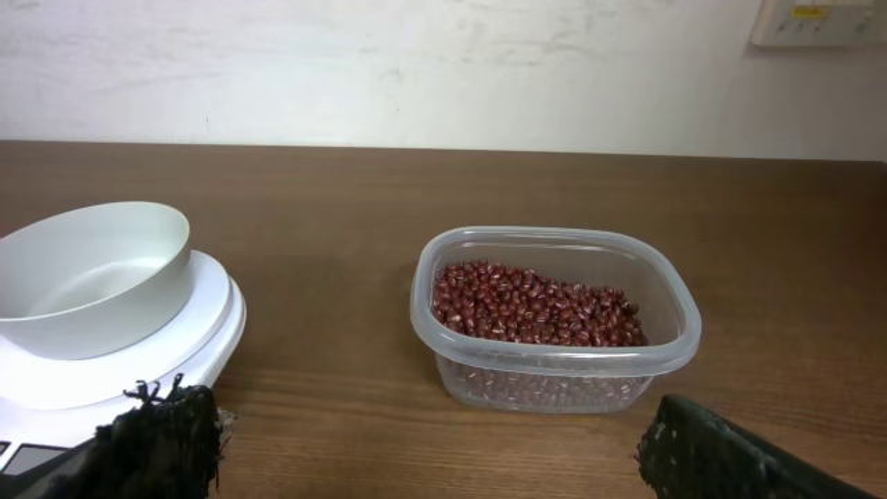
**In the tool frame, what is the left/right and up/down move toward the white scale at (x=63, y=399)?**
left by 211 millimetres, down by 109 millimetres

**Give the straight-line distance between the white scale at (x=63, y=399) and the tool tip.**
265 millimetres

